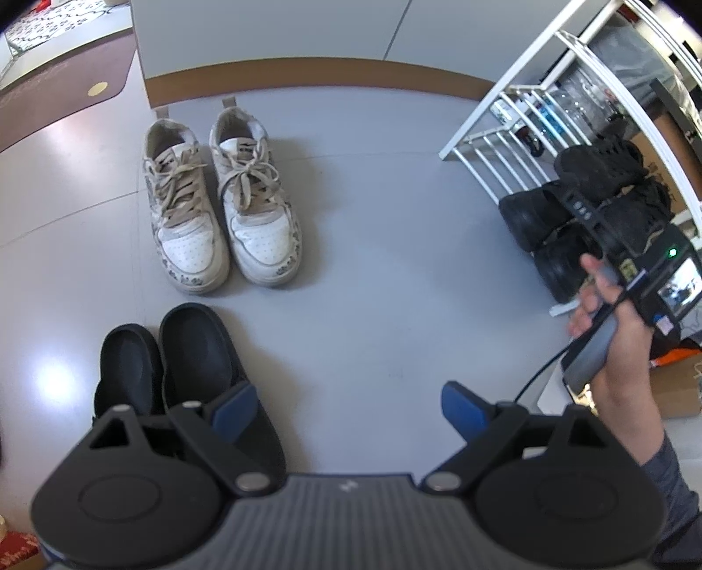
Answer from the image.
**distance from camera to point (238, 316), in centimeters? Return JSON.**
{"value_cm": 43.9}

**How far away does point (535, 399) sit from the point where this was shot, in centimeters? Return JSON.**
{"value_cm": 52.7}

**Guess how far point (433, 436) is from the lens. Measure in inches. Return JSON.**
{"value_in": 18.2}

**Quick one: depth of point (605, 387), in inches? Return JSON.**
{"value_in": 9.0}

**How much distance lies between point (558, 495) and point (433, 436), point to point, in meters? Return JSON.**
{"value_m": 0.454}

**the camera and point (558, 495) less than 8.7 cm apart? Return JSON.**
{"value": true}

